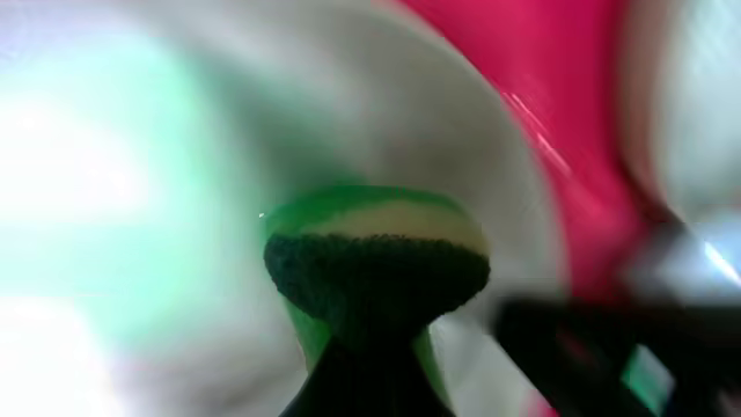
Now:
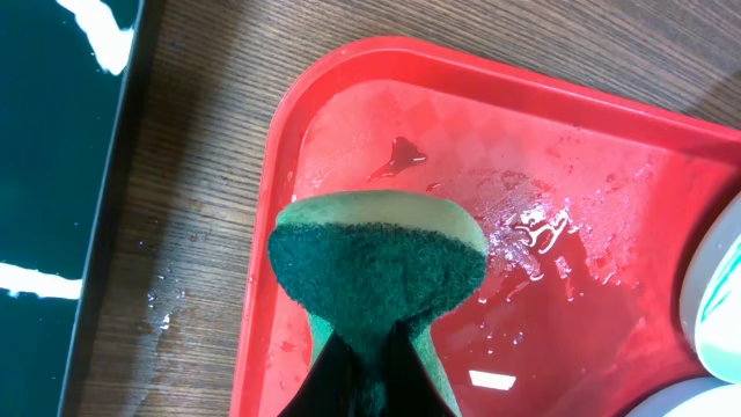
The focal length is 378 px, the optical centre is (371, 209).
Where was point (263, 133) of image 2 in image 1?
out of view
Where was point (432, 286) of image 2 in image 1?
moved
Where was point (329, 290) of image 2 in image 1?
moved
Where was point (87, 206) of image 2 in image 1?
out of view
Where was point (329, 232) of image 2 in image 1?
moved
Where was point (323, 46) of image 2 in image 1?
out of view
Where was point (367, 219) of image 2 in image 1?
moved
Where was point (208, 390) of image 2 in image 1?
out of view
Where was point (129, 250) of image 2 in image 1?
out of view
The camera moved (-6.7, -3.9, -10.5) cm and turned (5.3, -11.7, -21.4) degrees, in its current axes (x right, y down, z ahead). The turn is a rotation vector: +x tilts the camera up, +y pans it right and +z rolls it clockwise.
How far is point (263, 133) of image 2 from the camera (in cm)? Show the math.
Match in image 1: out of view, so can't triangulate
Estimated depth ≈ 15.2 cm
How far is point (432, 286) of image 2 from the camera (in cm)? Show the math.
Match in image 1: it moved, so can't triangulate
Estimated depth ≈ 8.0 cm
